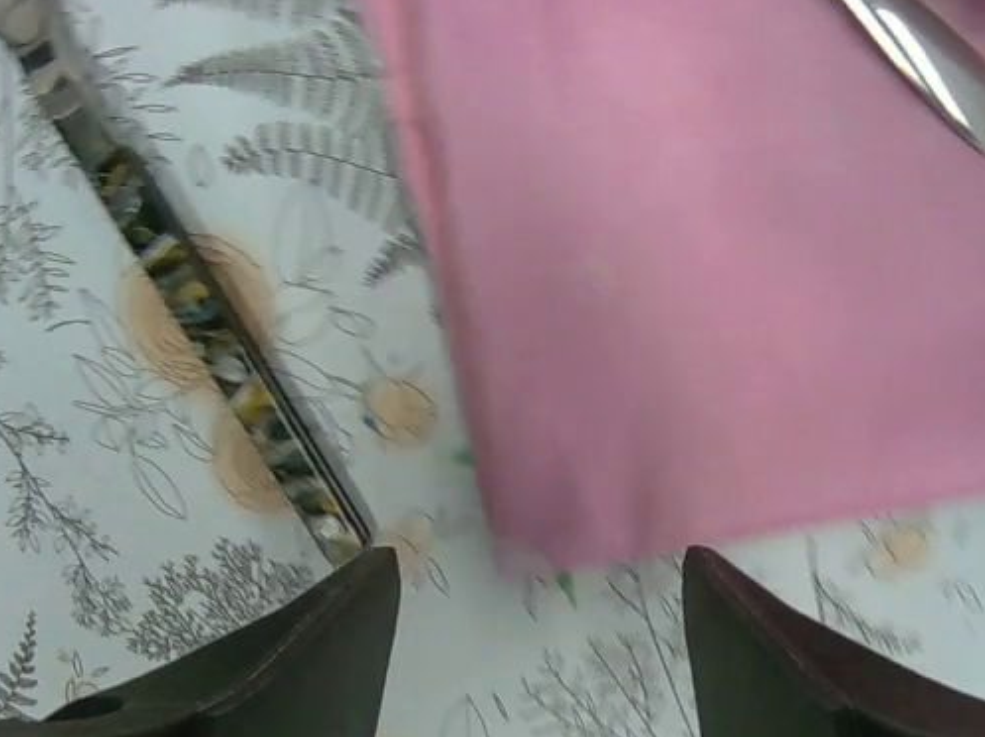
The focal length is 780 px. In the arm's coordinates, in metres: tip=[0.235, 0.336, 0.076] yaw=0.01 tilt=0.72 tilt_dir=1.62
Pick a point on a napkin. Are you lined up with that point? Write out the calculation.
Napkin: at (750, 306)
Spot straight below the gripper: (547, 511)
Gap right in the image ≈ 0.049 m
Gap up in the image ≈ 0.051 m
Image right, in the arm's axes = (cos(yaw), sin(yaw)) = (cos(0.01), sin(0.01)) = (1.000, 0.010)
Image up, in the arm's axes = (-sin(yaw), cos(yaw)) = (-0.010, 1.000)
Move = gap right · image right + gap up · image up = 0.049 · (1.000, 0.010) + 0.051 · (-0.010, 1.000) = (0.048, 0.051) m
New position = tip + move = (0.235, 0.336) + (0.048, 0.051) = (0.283, 0.387) m
Length of the move = √(0.048² + 0.051²) = 0.070 m
Lined up (within 0.02 m)? 0.070 ≥ 0.02, so no
